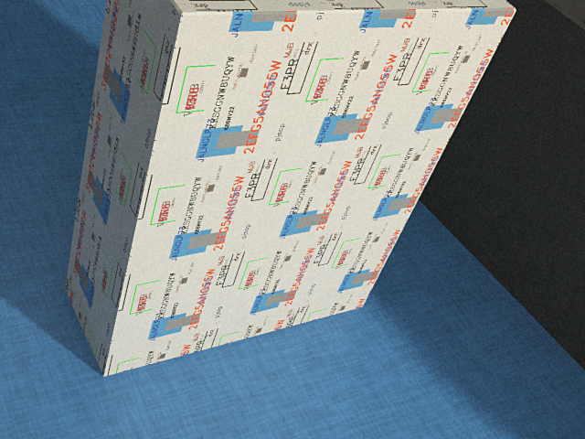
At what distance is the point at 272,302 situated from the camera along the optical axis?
0.421m

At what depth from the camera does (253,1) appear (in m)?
0.282

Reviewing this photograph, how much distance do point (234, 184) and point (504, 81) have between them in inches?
9.23

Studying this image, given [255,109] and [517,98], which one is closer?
[255,109]

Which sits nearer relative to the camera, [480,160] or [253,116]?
[253,116]

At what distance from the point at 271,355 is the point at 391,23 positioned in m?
0.198

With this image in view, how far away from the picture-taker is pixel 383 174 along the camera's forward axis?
1.271 ft

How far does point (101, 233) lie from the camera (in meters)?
0.361

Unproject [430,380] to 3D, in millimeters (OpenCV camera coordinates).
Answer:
(78, 91, 451)

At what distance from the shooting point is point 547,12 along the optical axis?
460 mm

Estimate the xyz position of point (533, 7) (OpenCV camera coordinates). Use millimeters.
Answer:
(142, -125, 467)

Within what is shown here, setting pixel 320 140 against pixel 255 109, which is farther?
pixel 320 140

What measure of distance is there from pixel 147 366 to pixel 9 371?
0.066 m

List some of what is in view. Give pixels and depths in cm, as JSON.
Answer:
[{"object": "box", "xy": [259, 160], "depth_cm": 33.3}]

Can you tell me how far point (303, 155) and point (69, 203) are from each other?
0.188m

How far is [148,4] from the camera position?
0.922 ft

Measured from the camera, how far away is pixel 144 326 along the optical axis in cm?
37.7

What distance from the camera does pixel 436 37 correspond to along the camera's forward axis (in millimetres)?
334
